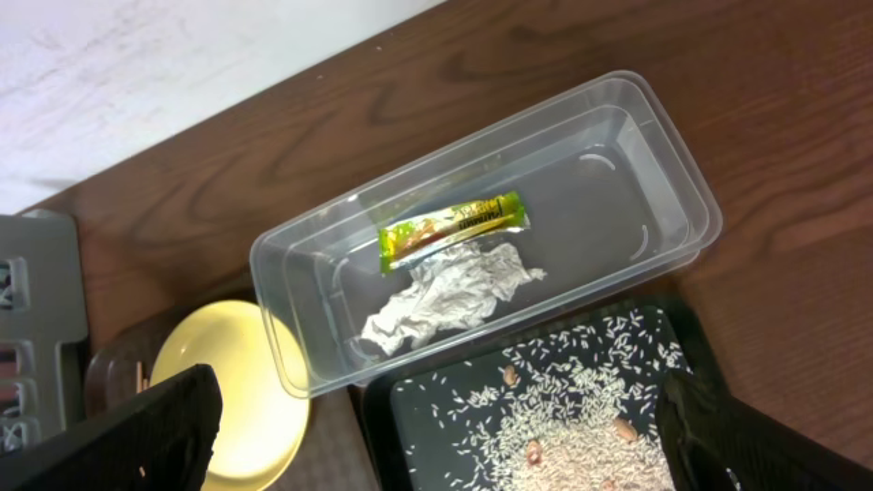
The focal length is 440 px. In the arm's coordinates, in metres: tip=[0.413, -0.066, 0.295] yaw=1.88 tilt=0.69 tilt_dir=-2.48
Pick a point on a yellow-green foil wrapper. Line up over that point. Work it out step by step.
Yellow-green foil wrapper: at (431, 231)
Where the gripper would land: (531, 356)
Offset right in the image ≈ -0.080 m
Offset up in the image ≈ 0.107 m
Image right, in the arm's axes = (cos(yaw), sin(yaw)) = (cos(1.88), sin(1.88)) = (-0.304, 0.953)
Image up, in the arm's axes = (-sin(yaw), cos(yaw)) = (-0.953, -0.304)
Move = offset right × image right + offset up × image up = -0.080 × (-0.304, 0.953) + 0.107 × (-0.953, -0.304) = (-0.078, -0.109) m
Goal = tip + move = (0.413, -0.066) + (-0.078, -0.109) = (0.335, -0.175) m
Length of the move = √((-0.078)² + (-0.109)²) = 0.134 m
Lined up already (within 0.02 m)? 0.134 ≥ 0.02, so no
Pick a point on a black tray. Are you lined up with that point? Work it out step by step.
Black tray: at (669, 313)
Where the gripper would land: (531, 356)
Offset right in the image ≈ 0.110 m
Offset up in the image ≈ 0.035 m
Image right, in the arm's axes = (cos(yaw), sin(yaw)) = (cos(1.88), sin(1.88)) = (-0.304, 0.953)
Image up, in the arm's axes = (-sin(yaw), cos(yaw)) = (-0.953, -0.304)
Move = offset right × image right + offset up × image up = 0.110 × (-0.304, 0.953) + 0.035 × (-0.953, -0.304) = (-0.067, 0.094) m
Goal = tip + move = (0.413, -0.066) + (-0.067, 0.094) = (0.346, 0.028) m
Length of the move = √((-0.067)² + 0.094²) = 0.115 m
Lined up (within 0.02 m)? 0.115 ≥ 0.02, so no
